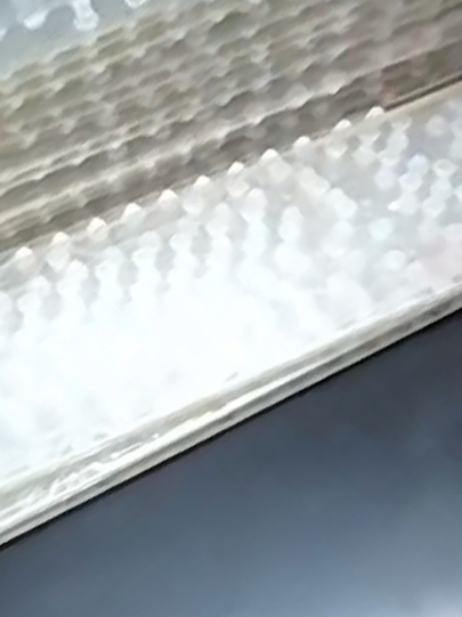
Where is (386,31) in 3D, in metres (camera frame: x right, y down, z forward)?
(0.078, -0.140, 0.476)

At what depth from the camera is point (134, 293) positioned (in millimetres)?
415

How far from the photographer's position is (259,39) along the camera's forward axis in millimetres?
427

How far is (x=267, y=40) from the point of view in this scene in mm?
430

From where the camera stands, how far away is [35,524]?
36.7 cm

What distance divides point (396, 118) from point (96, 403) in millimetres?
224

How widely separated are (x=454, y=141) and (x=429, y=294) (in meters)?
0.102

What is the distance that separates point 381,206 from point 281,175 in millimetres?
53

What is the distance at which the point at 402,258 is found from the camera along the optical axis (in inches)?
16.66

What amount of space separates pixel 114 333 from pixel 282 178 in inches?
4.78

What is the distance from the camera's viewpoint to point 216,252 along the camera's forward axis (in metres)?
0.428

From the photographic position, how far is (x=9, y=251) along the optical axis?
435 mm

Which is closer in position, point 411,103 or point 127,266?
point 127,266

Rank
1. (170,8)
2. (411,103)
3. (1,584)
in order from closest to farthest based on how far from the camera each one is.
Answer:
(1,584), (170,8), (411,103)

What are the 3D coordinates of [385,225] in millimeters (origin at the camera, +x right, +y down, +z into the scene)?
(72, -39, 436)

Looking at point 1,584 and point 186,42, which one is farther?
point 186,42

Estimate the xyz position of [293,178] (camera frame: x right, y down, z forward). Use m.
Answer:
(0.031, -0.064, 0.458)

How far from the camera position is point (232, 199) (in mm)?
449

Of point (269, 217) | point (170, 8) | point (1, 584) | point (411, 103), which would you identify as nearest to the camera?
point (1, 584)

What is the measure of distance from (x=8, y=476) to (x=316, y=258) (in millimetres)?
171

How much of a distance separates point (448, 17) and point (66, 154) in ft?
0.709

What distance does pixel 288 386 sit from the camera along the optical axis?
1.297 ft
